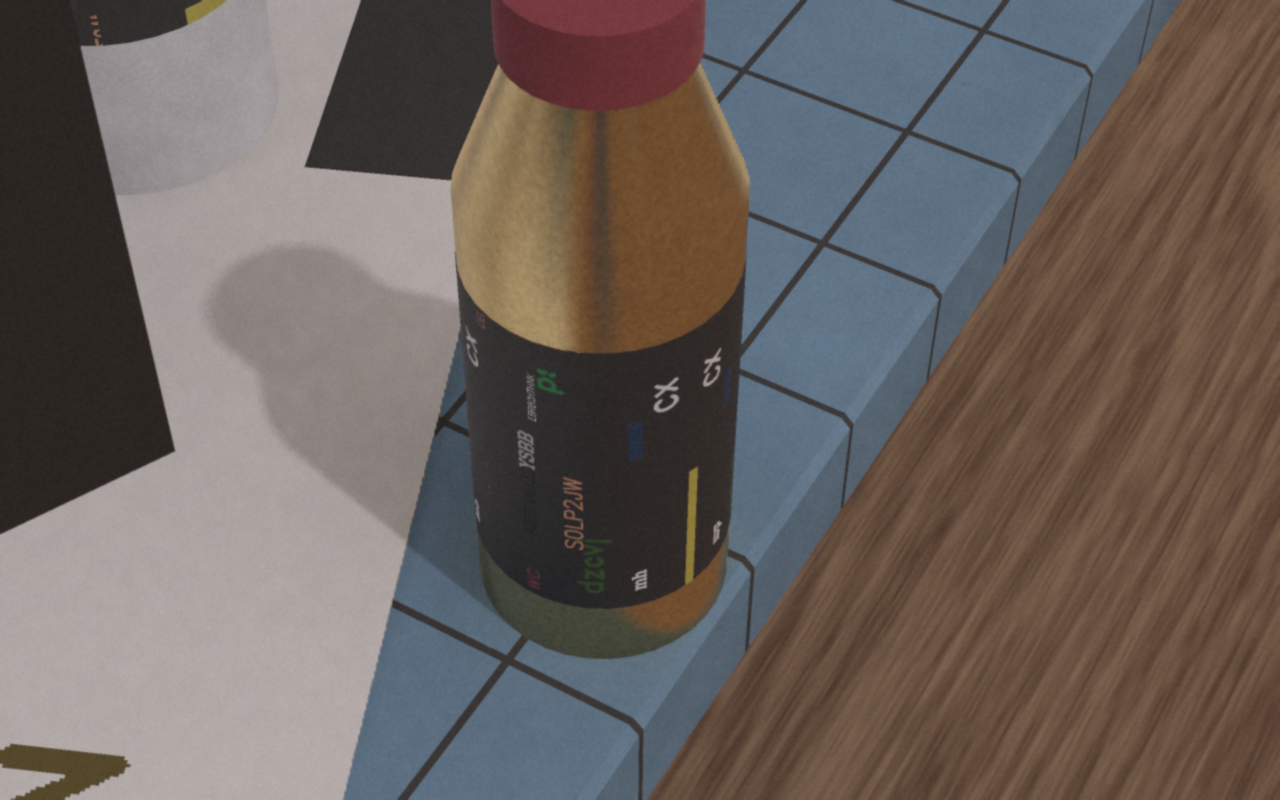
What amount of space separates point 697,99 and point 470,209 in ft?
0.123

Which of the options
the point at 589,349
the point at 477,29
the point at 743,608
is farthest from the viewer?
the point at 477,29

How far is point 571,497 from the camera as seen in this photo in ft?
1.149

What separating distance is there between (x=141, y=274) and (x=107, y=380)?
8.36 inches

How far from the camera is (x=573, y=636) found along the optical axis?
0.379 metres

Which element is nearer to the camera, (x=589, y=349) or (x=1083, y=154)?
(x=589, y=349)

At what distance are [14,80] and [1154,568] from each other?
1198 millimetres

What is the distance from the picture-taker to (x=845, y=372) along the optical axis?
0.429 metres

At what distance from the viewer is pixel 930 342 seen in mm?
454

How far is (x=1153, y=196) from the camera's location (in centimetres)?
155.9

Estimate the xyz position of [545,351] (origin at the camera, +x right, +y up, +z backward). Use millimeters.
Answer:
(-14, 7, -326)

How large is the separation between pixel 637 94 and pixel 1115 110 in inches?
54.34

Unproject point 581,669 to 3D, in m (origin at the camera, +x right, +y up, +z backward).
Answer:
(-0.010, -0.047, -0.382)

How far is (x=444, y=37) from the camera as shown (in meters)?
0.496

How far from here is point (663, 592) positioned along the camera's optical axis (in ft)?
1.223

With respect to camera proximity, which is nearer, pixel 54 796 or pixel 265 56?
pixel 54 796

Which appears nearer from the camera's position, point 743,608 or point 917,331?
point 743,608

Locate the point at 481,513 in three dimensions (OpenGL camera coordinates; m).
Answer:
(-0.027, -0.019, -0.374)

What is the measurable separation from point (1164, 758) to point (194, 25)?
0.939m

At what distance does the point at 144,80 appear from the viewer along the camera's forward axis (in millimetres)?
439

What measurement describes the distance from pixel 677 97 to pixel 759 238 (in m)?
0.150

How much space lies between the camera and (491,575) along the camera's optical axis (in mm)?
384

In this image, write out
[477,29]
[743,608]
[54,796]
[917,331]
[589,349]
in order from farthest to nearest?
[477,29]
[917,331]
[743,608]
[54,796]
[589,349]
